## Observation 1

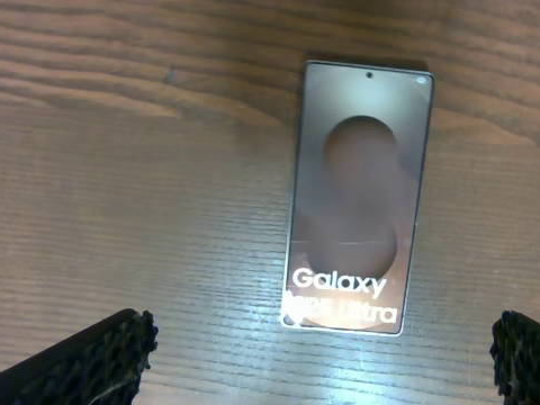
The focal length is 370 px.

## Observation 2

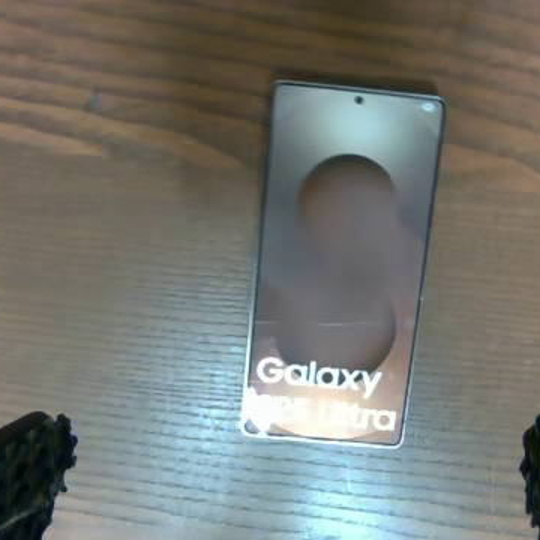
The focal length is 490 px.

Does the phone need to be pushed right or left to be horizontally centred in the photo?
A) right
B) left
B)
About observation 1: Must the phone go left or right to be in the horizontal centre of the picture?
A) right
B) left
B)
